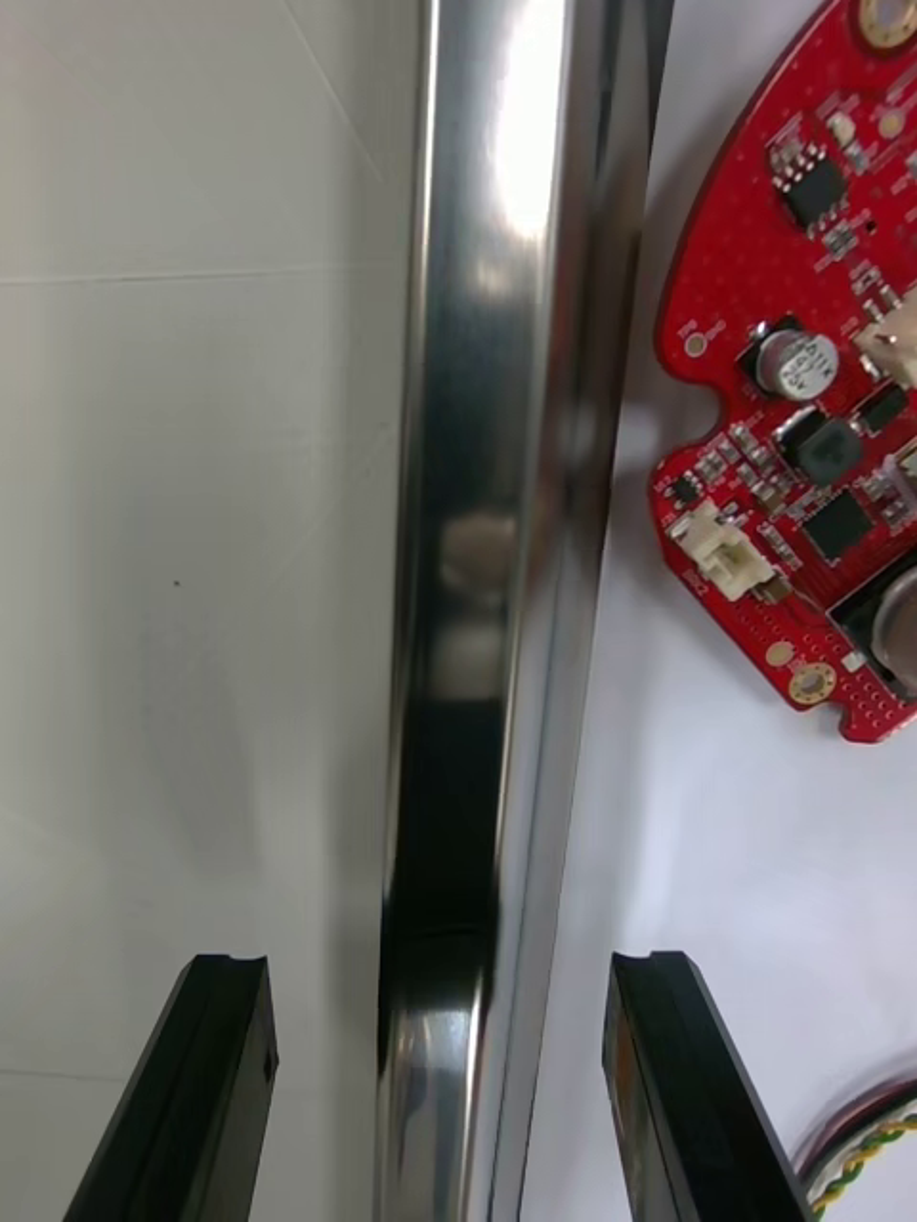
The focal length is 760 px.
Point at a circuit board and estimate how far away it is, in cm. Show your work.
Pixel: (797, 277)
Edge pixels: (783, 56), (783, 695)
Size in the image = 695 - 56 = 639 px
True size: about 6.7 cm
Distance = focal length * true size / size in the image = 760 * 6.7 / 639 = 8.0 cm
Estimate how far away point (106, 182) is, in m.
0.083
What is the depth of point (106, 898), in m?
0.115
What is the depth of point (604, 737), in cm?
10.3
